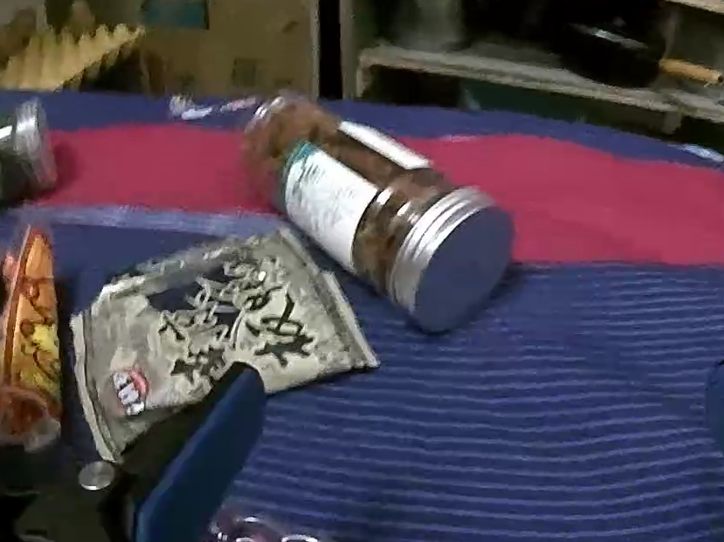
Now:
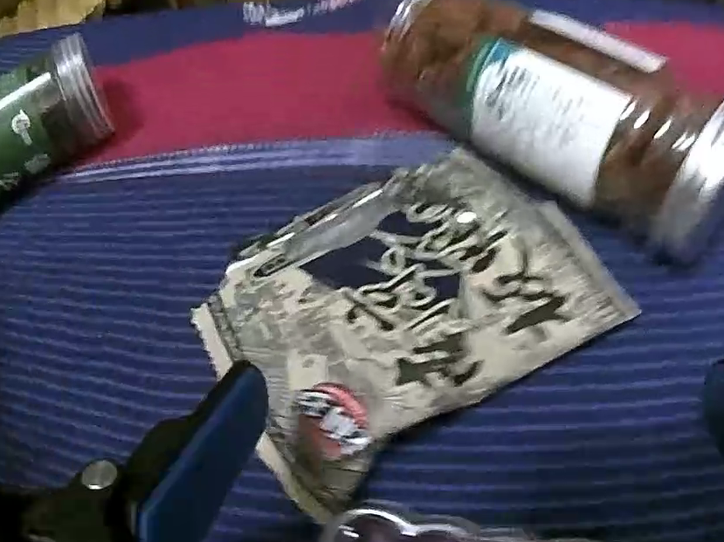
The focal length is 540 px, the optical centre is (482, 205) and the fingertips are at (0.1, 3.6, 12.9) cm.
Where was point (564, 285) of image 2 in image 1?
[314, 330]
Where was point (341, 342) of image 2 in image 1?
[150, 345]
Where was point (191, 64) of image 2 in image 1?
[121, 140]
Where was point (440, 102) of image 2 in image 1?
[275, 190]
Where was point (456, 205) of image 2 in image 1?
[257, 265]
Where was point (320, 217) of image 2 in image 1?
[171, 264]
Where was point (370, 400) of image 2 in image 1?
[152, 383]
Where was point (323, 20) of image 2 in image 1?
[225, 118]
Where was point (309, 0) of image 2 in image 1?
[221, 100]
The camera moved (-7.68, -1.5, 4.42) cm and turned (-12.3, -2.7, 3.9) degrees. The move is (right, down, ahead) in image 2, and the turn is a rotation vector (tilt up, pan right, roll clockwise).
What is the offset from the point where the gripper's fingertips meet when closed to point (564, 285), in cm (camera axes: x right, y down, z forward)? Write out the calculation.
Same point in image 1: (314, 330)
Lens distortion: small
With the camera's turn undone = (314, 330) rotated by (12.3, 2.7, -3.9) degrees = (350, 221)
Shift in x = 350 - 564 = -214 px
Pixels from centre = 350 - 482 = -132 px
Depth = (focal length * move right - pixels from centre * move ahead) / shift = (540 * (-7.68) - (-132) * 4.42) / (-214) = (-4147.2 - (-583.44)) / (-214) = -3563.76 / (-214) = 16.7 cm
Right of the camera = (x - centre x) * depth / focal length = (564 - 482) * 16.7 / 540 = 2.5 cm
Down from the camera = (y - centre y) * depth / focal length = (285 - 205) * 16.7 / 540 = 2.5 cm
From the fingertips = (right, down, depth) - fingertips = (2.5, 2.5, 16.7) - (0.1, 3.6, 12.9) = (2.4, -1.1, 3.8) cm
Between the fingers? no
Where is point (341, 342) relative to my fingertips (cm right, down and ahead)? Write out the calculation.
Same point in image 1: (150, 345)
Lens distortion: too large to triangulate
Depth ≈ 14.2 cm
Right of the camera ≈ -3.9 cm
Down from the camera ≈ 3.8 cm
From the fingertips = (right, down, depth) - fingertips = (-3.9, 3.8, 14.2) - (0.1, 3.6, 12.9) = (-4.0, 0.2, 1.3) cm
Between the fingers? maybe
